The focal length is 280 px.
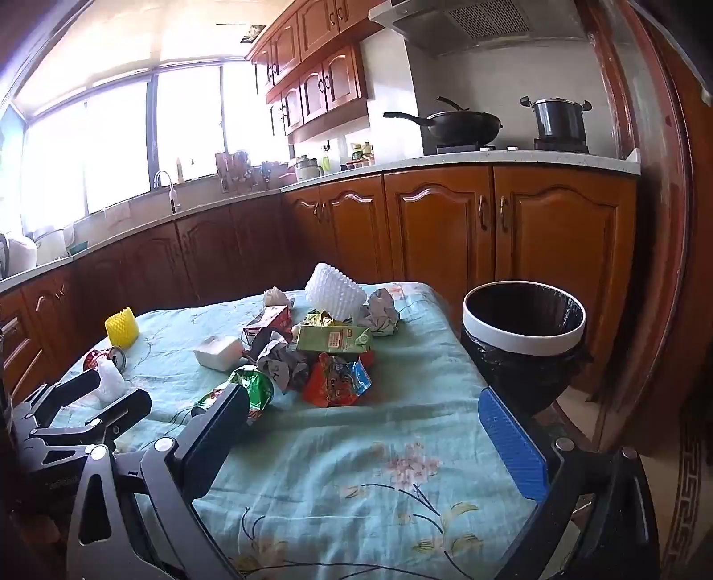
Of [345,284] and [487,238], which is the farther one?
[487,238]

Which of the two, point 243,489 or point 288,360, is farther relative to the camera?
point 288,360

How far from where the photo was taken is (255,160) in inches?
71.88

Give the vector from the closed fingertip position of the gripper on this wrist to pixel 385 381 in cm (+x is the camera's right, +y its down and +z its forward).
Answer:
(2.5, 4.5, 15.9)

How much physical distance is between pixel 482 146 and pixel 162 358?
121.3 centimetres

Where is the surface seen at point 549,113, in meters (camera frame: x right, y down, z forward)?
(0.630, -0.644, 0.581)

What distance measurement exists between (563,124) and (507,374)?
0.890m

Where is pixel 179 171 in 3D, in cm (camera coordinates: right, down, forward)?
(-128.4, -94.5, 145.8)

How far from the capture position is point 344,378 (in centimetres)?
27.3

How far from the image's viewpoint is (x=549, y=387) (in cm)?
29.1

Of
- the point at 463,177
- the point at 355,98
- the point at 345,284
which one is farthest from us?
the point at 355,98

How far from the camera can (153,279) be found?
1.168 meters

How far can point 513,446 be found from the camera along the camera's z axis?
7.1 centimetres

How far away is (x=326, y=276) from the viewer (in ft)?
1.235

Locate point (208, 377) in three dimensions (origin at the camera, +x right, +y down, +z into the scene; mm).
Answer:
(-212, 99, 330)

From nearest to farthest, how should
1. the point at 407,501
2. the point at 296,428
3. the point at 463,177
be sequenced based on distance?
the point at 407,501 → the point at 296,428 → the point at 463,177

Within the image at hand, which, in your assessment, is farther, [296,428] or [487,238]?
[487,238]

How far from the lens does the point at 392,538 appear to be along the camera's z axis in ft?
0.439

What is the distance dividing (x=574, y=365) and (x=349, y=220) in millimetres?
1089

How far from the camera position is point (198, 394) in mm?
296

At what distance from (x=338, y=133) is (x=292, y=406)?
6.671 feet

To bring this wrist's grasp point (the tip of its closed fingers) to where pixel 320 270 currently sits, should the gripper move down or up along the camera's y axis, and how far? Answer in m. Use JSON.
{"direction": "up", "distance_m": 0.086}

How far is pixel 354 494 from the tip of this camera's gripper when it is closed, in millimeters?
113

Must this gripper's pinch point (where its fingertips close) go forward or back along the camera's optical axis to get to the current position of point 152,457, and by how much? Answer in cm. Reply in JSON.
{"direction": "back", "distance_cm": 7.8}

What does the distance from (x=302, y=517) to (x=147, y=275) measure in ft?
4.955

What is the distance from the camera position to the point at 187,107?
4.680ft

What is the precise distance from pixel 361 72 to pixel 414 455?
1.656m
